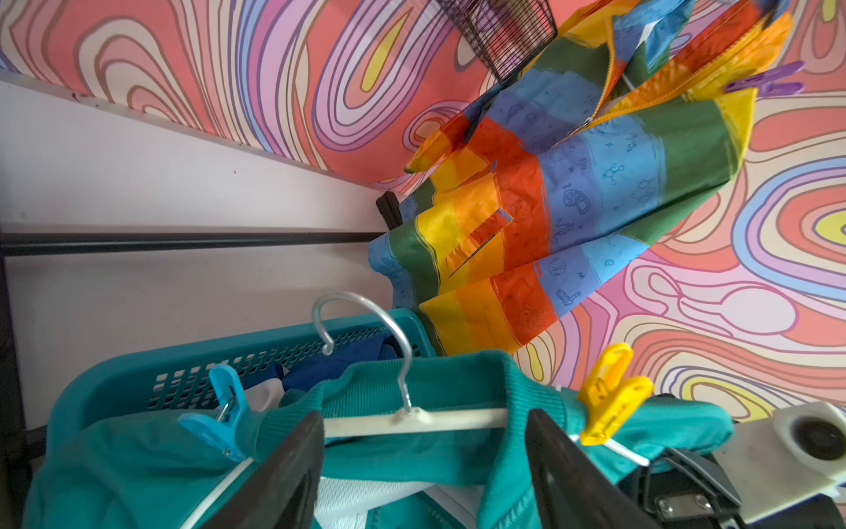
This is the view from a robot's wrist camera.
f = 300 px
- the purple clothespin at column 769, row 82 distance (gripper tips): 16.2 inches
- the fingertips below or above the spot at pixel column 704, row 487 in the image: above
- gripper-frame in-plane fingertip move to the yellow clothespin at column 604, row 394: 3.1 inches right; 0.8 inches down
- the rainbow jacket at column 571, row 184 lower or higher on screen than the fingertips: higher
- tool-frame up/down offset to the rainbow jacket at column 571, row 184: 0.4 inches up
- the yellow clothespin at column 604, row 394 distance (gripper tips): 3.5 inches
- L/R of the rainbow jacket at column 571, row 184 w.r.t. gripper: right
